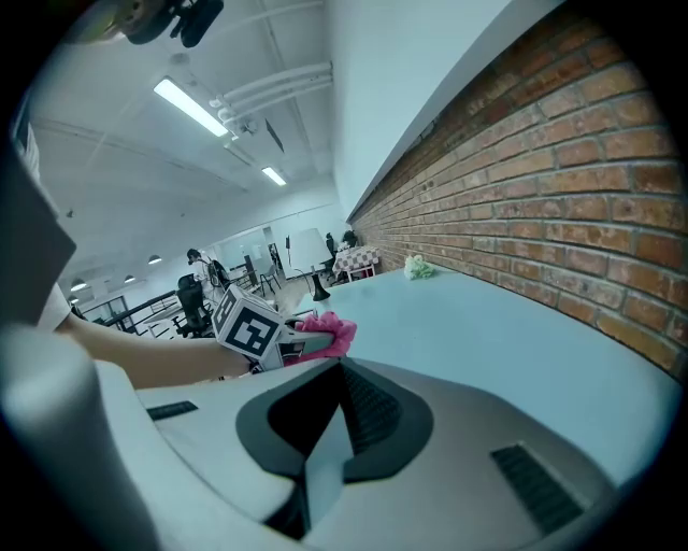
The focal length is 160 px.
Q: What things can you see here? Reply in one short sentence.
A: There is a brick wall, a pale tabletop, a lamp, a crumpled pink item, a person's arm and some chairs.
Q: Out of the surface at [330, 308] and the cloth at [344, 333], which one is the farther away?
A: the surface at [330, 308]
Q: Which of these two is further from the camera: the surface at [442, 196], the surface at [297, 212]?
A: the surface at [297, 212]
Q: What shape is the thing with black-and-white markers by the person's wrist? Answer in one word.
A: Cube
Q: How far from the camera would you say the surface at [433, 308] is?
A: 48.1 cm
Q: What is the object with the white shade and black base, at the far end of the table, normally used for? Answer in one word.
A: Lighting
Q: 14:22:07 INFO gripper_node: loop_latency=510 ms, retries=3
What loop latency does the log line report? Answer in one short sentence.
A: The loop latency is 510 ms.
